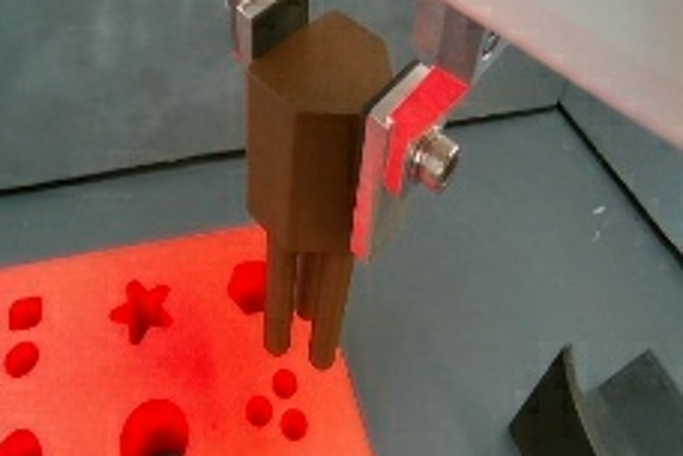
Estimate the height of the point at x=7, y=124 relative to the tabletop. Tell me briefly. Relative to the tabletop, the height of the point at x=7, y=124 is 3.5 centimeters.
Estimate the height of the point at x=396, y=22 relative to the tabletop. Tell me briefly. The point at x=396, y=22 is 6.7 centimeters above the tabletop.
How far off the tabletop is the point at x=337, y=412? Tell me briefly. Measured up from the tabletop, the point at x=337, y=412 is at 4.9 centimeters.
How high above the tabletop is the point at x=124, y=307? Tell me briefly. Relative to the tabletop, the height of the point at x=124, y=307 is 4.7 centimeters.
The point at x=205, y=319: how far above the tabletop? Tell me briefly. The point at x=205, y=319 is 5.0 centimeters above the tabletop.
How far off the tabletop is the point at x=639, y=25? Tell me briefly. Measured up from the tabletop, the point at x=639, y=25 is at 25.9 centimeters.
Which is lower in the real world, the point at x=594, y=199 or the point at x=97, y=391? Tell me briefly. The one that's lower is the point at x=594, y=199.
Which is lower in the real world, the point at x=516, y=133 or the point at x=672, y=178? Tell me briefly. The one that's lower is the point at x=516, y=133.
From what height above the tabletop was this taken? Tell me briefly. The lens's height over the tabletop is 28.5 centimeters.
